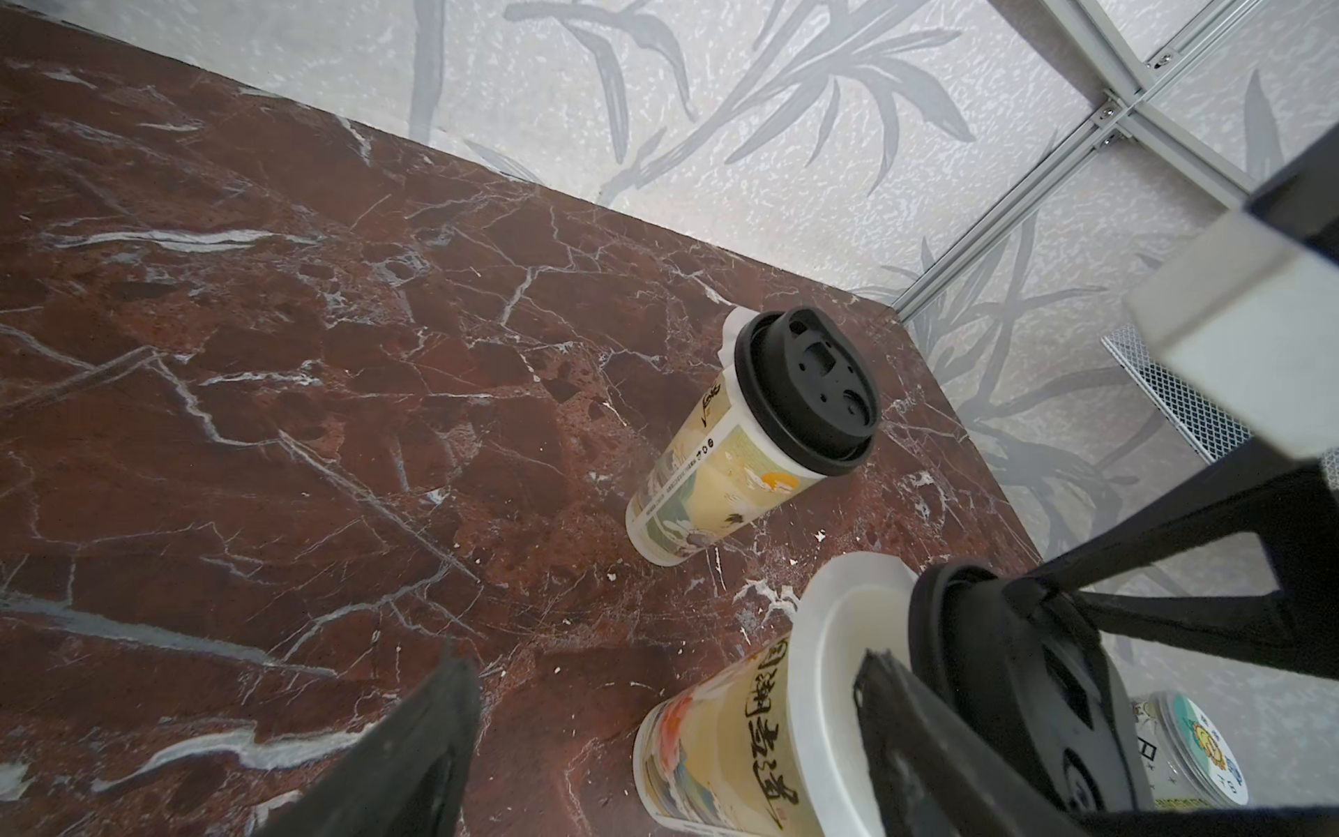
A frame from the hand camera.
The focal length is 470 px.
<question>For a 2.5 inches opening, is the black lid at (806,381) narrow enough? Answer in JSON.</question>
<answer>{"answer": false}</answer>
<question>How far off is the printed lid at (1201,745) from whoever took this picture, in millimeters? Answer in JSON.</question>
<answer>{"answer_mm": 402}</answer>
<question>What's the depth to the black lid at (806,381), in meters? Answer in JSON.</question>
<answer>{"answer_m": 0.22}</answer>
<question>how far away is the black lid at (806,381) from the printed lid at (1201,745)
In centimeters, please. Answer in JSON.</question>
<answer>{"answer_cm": 52}</answer>
